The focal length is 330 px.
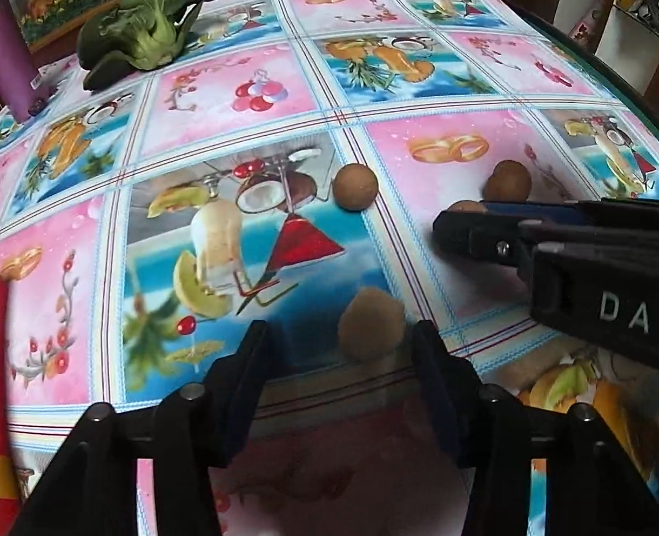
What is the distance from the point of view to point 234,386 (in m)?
0.08

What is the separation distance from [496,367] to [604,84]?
36.8cm

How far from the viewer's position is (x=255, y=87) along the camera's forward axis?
0.21 meters

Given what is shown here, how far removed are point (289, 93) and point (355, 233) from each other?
0.12m

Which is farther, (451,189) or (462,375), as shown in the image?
(451,189)

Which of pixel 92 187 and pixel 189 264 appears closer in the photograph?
pixel 189 264

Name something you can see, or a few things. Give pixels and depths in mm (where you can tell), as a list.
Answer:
- leafy bok choy (138, 30): 199 mm
- patterned tablecloth (397, 51): 236 mm
- purple bottle (1, 46)

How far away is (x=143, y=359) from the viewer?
0.12 metres

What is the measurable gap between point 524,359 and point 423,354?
0.05 m

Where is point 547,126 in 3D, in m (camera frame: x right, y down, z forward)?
(0.157, -0.100, 0.185)

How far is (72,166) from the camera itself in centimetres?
18.5

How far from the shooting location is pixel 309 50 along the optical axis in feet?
0.78

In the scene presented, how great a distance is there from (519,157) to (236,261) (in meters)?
0.17

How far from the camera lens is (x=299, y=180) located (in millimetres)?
162

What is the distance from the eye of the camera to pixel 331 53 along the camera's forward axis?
23.3cm

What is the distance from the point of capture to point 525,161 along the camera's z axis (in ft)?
0.55

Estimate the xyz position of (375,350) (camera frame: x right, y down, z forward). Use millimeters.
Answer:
(16, 30, 115)

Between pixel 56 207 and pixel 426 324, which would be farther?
pixel 56 207
